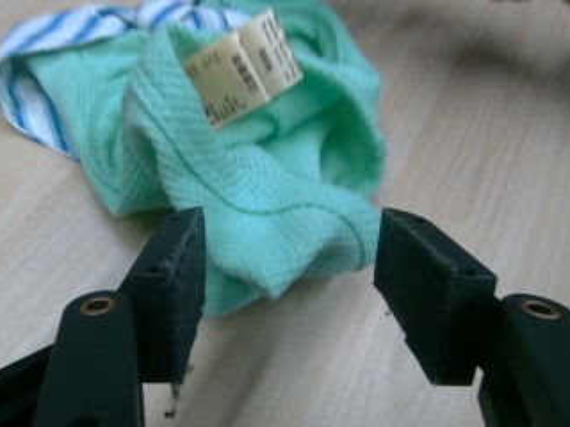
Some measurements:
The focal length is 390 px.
Question: hey which is further back, the surface at [294, 315] or the surface at [485, 34]
Answer: surface at [485, 34]

Question: How far apart, point to point, are the surface at [294, 315] and the surface at [298, 330] in mm? Roughly is fine. Number only.
Answer: 5

Question: camera to the surface at [195, 132] distance pls
Give it in mm. Roughly is fine. Number only.
Answer: 121

Question: Where along the depth axis is the surface at [407, 61], counting from the camera in mm? Roughly is fine. Number only.
Answer: 249

Question: checking depth order, the surface at [387, 93] or the surface at [232, 73] nearer the camera?
Answer: surface at [232, 73]

